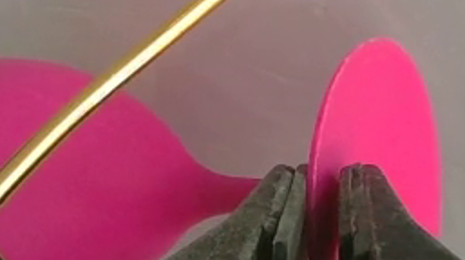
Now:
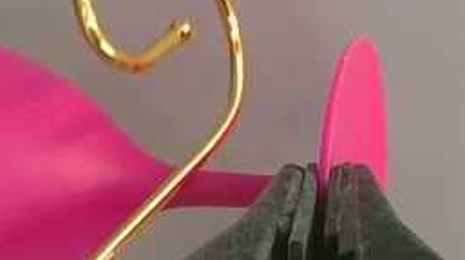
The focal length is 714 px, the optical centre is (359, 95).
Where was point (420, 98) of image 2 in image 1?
out of view
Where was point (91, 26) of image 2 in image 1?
out of view
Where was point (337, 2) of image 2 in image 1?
out of view
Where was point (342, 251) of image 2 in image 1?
on the gripper
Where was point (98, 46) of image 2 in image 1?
out of view
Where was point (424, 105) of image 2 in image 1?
out of view
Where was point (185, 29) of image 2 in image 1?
out of view
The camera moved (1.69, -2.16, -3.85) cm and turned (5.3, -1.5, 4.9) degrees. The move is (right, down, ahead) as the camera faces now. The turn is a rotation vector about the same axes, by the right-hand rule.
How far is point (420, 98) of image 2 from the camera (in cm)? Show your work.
Match in image 1: out of view, so can't triangulate
Depth ~ 24.3 cm
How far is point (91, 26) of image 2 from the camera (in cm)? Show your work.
Match in image 1: out of view, so can't triangulate
Depth ~ 14.5 cm
